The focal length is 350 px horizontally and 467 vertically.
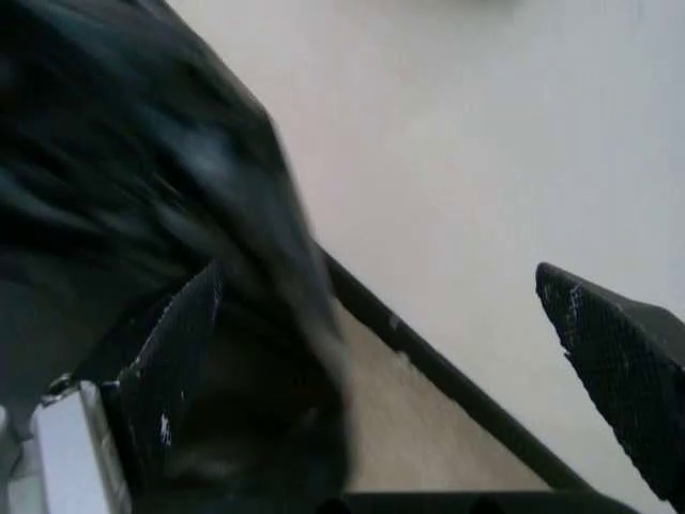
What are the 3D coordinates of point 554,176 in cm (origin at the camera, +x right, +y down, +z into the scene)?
(22.7, -6.6, 35.9)

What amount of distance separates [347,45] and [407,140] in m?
0.105

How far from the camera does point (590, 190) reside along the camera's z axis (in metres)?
0.351

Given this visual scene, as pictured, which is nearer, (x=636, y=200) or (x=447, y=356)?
(x=636, y=200)

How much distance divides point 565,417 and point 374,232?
350mm

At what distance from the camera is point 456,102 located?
365mm

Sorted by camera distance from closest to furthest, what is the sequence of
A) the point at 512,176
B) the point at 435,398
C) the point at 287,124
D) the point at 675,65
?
1. the point at 675,65
2. the point at 512,176
3. the point at 287,124
4. the point at 435,398

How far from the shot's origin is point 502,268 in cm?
43.2

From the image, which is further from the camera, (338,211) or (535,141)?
(338,211)

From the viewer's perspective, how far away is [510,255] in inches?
16.57

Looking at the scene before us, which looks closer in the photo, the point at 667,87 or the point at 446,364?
the point at 667,87

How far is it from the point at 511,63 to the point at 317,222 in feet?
0.976

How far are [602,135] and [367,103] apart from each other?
0.775 ft

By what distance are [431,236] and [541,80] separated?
17.9 centimetres

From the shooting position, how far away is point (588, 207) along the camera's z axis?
35.9cm

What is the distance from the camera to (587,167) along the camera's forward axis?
343 millimetres

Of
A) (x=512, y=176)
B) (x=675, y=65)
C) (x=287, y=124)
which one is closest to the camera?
(x=675, y=65)

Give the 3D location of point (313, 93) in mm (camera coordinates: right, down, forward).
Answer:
(-30, -154, 430)

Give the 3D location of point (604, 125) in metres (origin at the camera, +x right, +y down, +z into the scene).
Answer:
(0.251, -0.094, 0.322)

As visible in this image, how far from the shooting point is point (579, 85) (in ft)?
1.033

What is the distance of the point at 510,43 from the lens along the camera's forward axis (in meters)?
0.322

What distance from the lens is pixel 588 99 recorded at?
1.040 ft

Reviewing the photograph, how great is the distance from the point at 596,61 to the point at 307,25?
28.6cm
